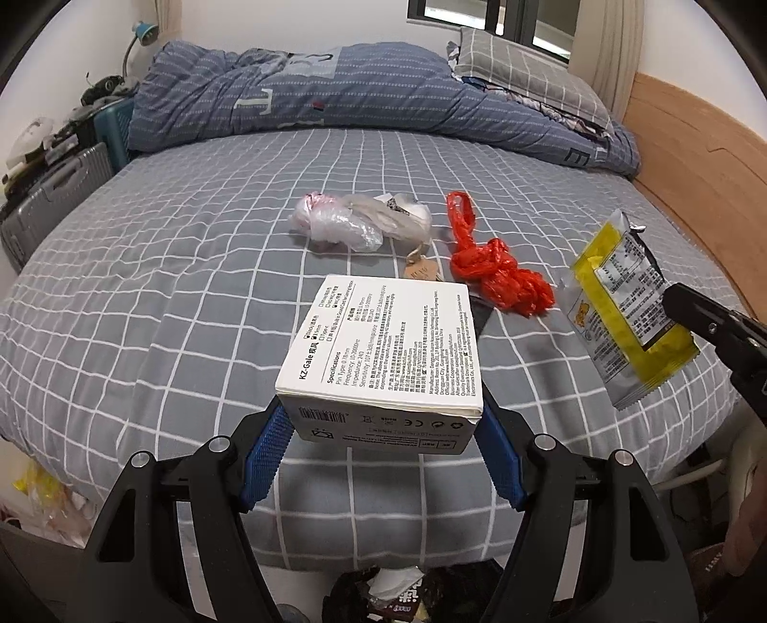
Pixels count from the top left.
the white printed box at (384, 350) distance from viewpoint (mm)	103
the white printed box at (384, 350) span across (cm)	6.8
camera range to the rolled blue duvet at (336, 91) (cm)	65.1
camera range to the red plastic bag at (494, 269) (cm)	27.5
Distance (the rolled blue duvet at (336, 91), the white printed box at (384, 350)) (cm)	85.4
